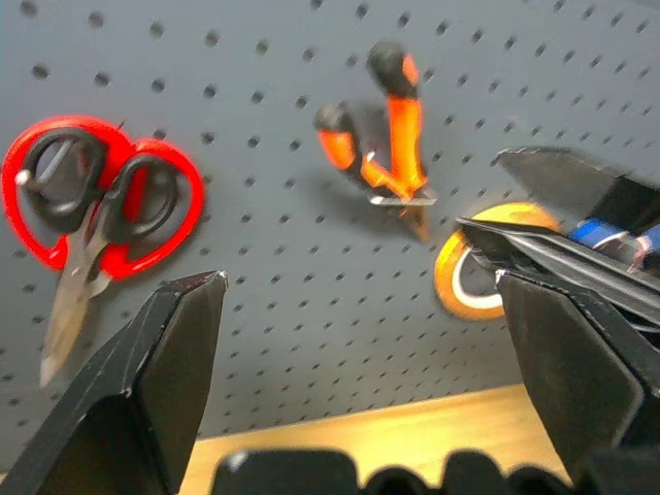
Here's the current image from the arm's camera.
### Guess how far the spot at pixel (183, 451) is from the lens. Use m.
0.076 m

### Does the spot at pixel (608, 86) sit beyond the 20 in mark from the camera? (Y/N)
N

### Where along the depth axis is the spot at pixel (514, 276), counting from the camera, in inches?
4.0 in

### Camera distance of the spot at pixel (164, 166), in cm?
22.0 cm

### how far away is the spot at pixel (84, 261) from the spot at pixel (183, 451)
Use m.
0.188 m

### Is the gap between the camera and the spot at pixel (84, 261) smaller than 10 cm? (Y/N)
N

